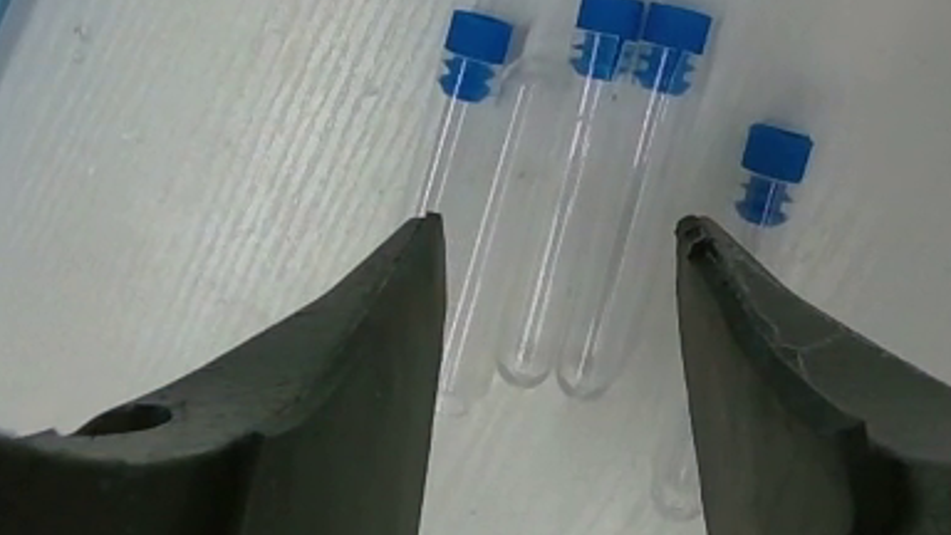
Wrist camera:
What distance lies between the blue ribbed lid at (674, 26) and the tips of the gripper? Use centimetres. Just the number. 5.8
